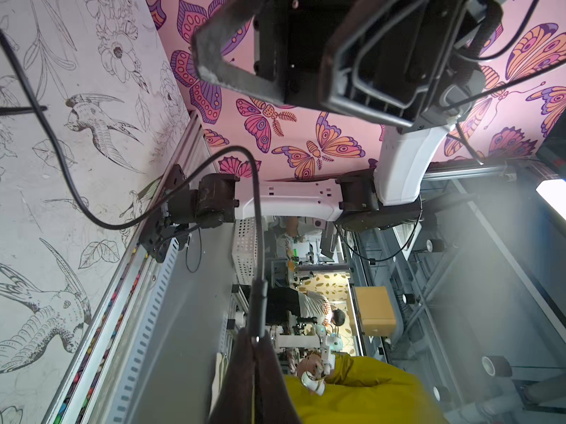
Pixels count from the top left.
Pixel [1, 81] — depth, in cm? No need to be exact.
19 cm

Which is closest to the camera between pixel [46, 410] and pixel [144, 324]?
pixel [46, 410]

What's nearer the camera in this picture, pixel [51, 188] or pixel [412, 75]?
pixel [412, 75]

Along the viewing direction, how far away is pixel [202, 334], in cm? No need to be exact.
57 cm

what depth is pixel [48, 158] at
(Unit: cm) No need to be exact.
23 cm

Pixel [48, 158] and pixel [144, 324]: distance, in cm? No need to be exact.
26 cm

